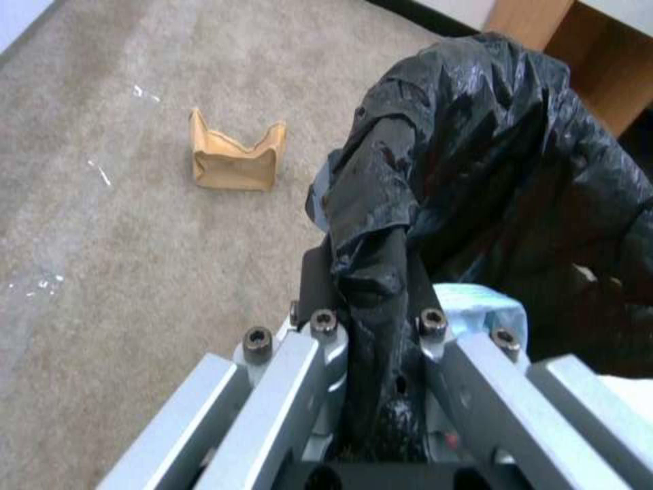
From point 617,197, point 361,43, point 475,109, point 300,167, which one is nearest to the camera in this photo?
point 475,109

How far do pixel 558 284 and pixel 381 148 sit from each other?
17.4 centimetres

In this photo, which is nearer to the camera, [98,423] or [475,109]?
[475,109]

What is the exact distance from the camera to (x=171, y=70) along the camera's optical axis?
2.225 ft

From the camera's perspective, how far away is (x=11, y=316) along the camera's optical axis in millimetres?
393

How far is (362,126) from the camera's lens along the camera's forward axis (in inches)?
5.16

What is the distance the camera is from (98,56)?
0.635 m

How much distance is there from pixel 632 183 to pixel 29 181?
67.0cm

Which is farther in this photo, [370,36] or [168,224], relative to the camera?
[370,36]

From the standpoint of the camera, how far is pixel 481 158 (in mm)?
173

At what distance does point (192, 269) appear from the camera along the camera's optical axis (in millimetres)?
489

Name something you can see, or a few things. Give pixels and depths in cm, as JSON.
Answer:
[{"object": "black bag", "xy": [490, 170], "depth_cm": 18.1}]

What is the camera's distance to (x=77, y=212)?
0.477 metres

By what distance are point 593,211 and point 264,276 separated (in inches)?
16.42

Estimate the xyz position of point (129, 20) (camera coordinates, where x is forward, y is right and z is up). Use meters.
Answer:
(0.714, -0.427, 0.365)

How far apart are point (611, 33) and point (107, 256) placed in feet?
4.923

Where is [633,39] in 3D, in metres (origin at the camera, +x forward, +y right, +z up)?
(1.023, 0.948, 0.473)

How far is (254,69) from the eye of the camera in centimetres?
76.1
